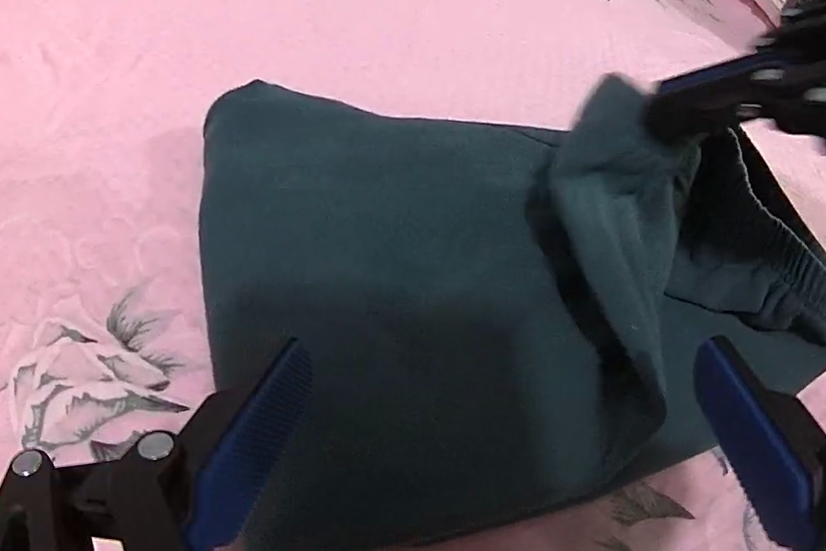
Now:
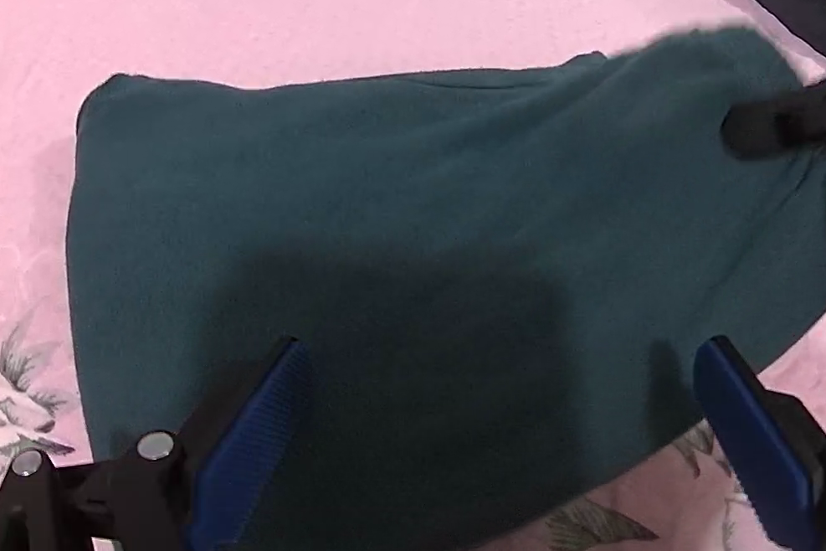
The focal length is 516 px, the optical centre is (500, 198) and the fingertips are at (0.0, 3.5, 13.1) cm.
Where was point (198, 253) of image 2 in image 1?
[349, 252]
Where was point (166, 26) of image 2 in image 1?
[278, 41]
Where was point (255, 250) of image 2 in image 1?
[400, 256]
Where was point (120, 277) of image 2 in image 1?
[263, 263]
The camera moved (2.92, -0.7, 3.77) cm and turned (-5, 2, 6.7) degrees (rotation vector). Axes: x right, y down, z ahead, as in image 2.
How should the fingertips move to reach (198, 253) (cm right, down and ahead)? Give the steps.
Same point in image 1: (349, 252)
Lens distortion: too large to triangulate
Estimated depth ≈ 12.8 cm
Right of the camera ≈ -8.6 cm
Down from the camera ≈ 1.5 cm
Offset = (right, down, depth) - fingertips = (-8.6, 1.5, 12.8) - (0.0, 3.5, 13.1) = (-8.6, -2.0, -0.3) cm
Would the fingertips close on that exact spot? no
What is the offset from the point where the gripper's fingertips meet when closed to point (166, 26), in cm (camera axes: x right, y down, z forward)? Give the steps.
Same point in image 1: (278, 41)
Lens distortion: too large to triangulate
Estimated depth ≈ 22.8 cm
Right of the camera ≈ -18.3 cm
Down from the camera ≈ -9.4 cm
Offset = (right, down, depth) - fingertips = (-18.3, -9.4, 22.8) - (0.0, 3.5, 13.1) = (-18.3, -12.9, 9.7) cm
Would the fingertips close on that exact spot? no
